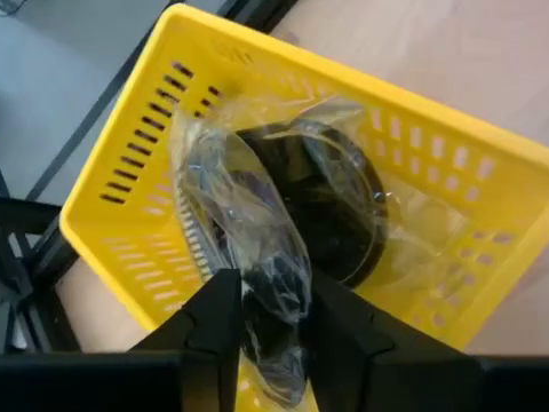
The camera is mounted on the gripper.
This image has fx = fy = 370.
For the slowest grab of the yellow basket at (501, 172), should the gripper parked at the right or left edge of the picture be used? left
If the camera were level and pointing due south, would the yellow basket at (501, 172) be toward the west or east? west
